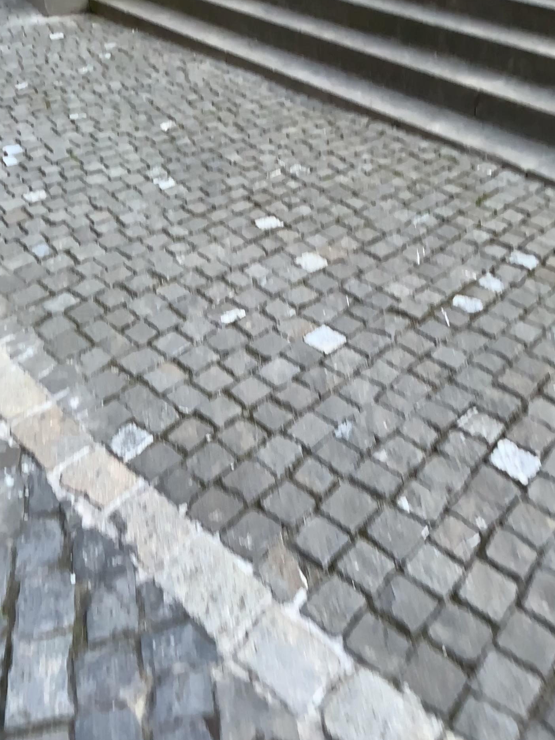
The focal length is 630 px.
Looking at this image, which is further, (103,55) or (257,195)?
(103,55)

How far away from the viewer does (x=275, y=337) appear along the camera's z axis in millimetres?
2010

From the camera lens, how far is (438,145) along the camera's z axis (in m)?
3.19

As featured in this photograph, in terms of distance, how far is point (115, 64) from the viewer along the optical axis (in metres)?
4.34

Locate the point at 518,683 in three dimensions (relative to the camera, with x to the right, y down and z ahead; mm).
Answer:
(463, 603, 1221)

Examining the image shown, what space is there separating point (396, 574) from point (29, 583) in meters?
0.80

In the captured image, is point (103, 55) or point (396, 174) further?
point (103, 55)

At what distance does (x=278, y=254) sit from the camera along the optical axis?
2.41 metres

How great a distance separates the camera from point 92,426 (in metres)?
1.74

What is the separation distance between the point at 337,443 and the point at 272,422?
190 millimetres

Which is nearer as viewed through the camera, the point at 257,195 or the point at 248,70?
the point at 257,195

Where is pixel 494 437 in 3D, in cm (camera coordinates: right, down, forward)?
(58, 18, 169)

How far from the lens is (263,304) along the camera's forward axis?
2.15 m

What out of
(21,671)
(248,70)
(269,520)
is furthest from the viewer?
(248,70)

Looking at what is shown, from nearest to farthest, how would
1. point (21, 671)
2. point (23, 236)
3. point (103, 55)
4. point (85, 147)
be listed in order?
point (21, 671), point (23, 236), point (85, 147), point (103, 55)

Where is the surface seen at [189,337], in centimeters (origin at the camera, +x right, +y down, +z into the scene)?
(-28, -11, 202)

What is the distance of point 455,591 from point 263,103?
3196 mm

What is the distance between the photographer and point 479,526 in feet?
4.84

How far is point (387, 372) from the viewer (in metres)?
1.88

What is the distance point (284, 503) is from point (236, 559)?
182 millimetres

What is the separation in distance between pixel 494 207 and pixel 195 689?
7.40 ft

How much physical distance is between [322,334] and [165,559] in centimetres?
90

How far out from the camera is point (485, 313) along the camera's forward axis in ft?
6.90
